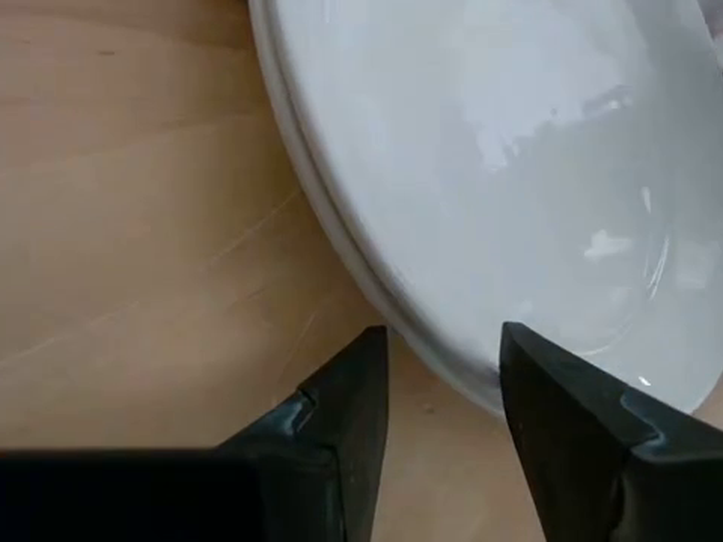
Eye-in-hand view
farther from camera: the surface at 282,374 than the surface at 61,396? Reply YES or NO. YES
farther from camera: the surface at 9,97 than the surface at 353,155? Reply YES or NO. NO
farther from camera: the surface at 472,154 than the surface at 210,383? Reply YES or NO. YES
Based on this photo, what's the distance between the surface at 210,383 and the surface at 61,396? around 27 millimetres
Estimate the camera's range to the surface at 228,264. around 114 millimetres
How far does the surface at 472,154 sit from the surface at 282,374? around 87 millimetres
